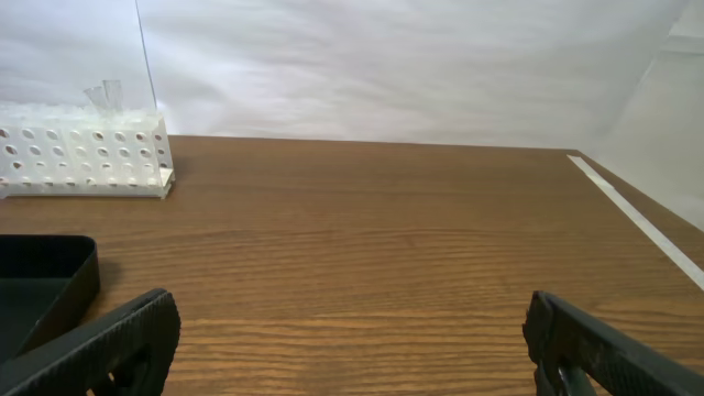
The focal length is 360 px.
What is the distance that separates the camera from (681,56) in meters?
0.572

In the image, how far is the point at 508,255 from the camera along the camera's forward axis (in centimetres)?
40.5

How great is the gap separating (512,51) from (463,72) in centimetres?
8.2

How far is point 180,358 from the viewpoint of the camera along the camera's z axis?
0.264m

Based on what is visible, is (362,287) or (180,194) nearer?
(362,287)

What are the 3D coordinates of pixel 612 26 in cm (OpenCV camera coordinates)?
(42.4, -28.3, 57.9)

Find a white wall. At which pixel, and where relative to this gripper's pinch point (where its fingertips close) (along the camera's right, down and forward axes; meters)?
(384, 66), offset (0.054, -0.246, 0.475)

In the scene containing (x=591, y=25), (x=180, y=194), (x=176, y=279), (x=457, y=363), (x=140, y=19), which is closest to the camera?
(x=457, y=363)

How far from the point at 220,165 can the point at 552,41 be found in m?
0.560

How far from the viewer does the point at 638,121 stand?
634mm

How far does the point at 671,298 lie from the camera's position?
367mm

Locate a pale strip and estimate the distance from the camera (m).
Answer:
(637, 215), 0.510 m

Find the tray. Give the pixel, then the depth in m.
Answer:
(46, 274), 0.311 m

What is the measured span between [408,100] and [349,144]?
0.410 ft

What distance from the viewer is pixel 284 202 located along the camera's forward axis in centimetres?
45.3

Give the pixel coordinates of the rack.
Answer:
(84, 162)

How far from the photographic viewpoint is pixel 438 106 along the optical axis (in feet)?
2.042

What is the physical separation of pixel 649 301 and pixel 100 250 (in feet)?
1.808

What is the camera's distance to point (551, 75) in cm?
61.3

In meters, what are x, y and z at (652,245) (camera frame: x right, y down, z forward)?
(0.378, 0.056, 0.447)

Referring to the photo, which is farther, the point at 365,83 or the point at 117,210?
the point at 365,83

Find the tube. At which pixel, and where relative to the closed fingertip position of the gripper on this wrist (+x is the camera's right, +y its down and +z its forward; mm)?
(107, 94), offset (-349, -185, 414)
